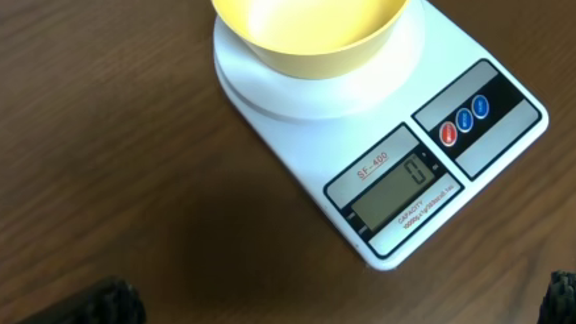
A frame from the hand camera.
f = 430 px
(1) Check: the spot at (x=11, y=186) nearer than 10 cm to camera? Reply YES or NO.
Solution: NO
